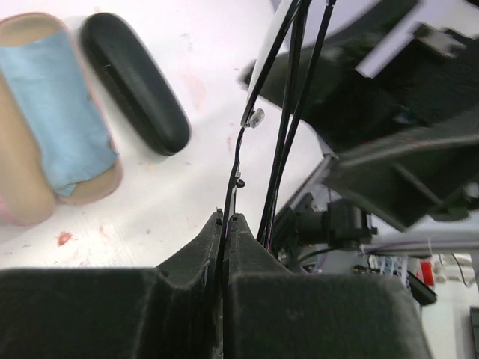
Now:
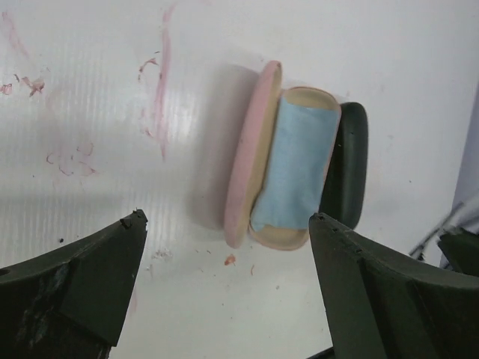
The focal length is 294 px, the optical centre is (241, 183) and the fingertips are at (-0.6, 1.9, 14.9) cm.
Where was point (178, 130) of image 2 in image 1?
out of view
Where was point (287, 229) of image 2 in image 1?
[101, 174]
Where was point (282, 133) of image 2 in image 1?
[22, 83]
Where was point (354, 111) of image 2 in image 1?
[102, 22]
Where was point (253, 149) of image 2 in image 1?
out of view
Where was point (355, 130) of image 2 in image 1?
[115, 42]
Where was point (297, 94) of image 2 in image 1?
[8, 32]
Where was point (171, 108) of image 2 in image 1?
out of view
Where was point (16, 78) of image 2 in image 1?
out of view
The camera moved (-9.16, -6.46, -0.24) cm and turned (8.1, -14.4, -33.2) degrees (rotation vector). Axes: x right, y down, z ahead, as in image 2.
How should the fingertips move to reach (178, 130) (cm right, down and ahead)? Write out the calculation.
In image 1: out of view, so can't triangulate
Depth by eye: about 23.5 cm
Right of the camera = (x - centre x) * depth / focal length = (178 - 241) * 23.5 / 294 = -5.0 cm
Down from the camera = (y - centre y) * depth / focal length = (130 - 183) * 23.5 / 294 = -4.2 cm
From the fingertips = (right, down, depth) - fingertips = (-5.0, -4.2, 23.5) - (-0.6, 1.9, 14.9) = (-4.4, -6.1, 8.6) cm
Between the fingers? no
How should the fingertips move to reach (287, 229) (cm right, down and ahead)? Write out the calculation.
In image 1: (101, 174)
Lens distortion: small
Corrected for the turn = (101, 174) rotated by (-8.1, 14.4, 33.2) degrees = (194, 164)
Parallax in x = 194 - 287 = -93 px
Pixels from centre = 194 - 241 = -47 px
Depth = (focal length * move right - pixels from centre * move ahead) / parallax = (294 * (-9.16) - (-47) * (-0.24)) / (-93) = (-2693.04 - 11.28) / (-93) = -2704.32 / (-93) = 29.1 cm
Right of the camera = (x - centre x) * depth / focal length = (287 - 241) * 29.1 / 294 = 4.6 cm
Down from the camera = (y - centre y) * depth / focal length = (229 - 183) * 29.1 / 294 = 4.6 cm
From the fingertips = (right, down, depth) - fingertips = (4.6, 4.6, 29.1) - (-0.6, 1.9, 14.9) = (5.2, 2.7, 14.2) cm
Between the fingers? no
